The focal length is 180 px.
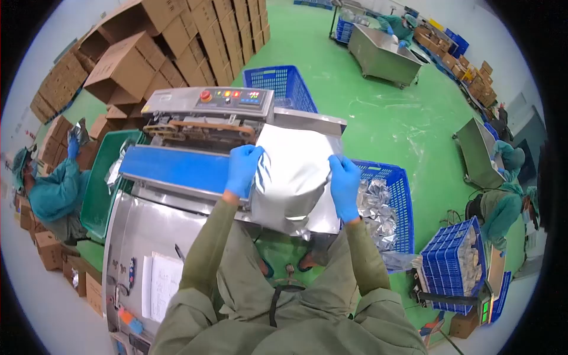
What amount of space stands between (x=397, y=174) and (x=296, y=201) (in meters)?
0.859

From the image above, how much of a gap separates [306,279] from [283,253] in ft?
0.726

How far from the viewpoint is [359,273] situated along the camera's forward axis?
380 millimetres

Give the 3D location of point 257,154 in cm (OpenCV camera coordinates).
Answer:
(-4.1, -7.5, 44.3)

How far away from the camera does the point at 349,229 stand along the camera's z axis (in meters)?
0.385

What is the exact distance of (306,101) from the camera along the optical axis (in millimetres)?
1109

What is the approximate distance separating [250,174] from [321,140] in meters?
0.186

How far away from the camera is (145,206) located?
0.699 m

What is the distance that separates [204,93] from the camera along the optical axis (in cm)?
53.6

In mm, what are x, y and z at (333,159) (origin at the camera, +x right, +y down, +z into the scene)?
(134, -58, 391)

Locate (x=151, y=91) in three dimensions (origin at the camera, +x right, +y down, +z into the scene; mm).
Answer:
(-603, -462, 658)

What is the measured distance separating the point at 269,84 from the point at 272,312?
147.0 centimetres

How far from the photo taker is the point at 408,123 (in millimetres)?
1446

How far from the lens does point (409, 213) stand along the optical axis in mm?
798

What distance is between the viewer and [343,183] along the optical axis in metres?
0.368

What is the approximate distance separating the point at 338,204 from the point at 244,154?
246 millimetres

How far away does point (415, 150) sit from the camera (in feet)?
4.401
